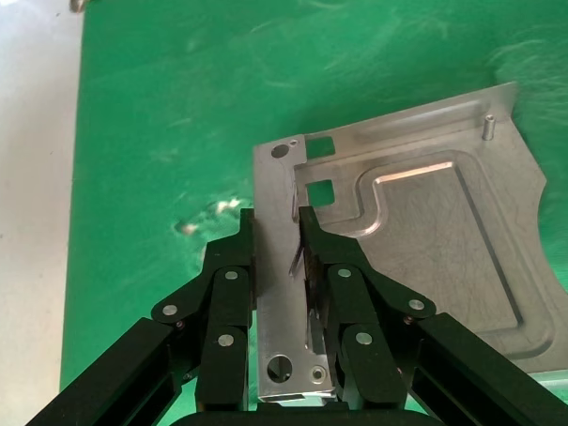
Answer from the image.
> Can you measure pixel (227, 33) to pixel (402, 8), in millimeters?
My estimate is 118 millimeters.
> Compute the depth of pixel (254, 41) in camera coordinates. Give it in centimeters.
Around 28.2 centimeters.
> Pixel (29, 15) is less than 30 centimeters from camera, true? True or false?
false
